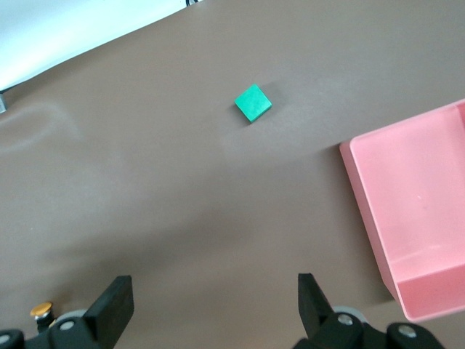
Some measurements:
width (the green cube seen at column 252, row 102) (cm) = 5
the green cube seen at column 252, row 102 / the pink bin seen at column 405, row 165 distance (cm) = 32
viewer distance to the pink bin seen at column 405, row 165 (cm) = 53
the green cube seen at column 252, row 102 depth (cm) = 50
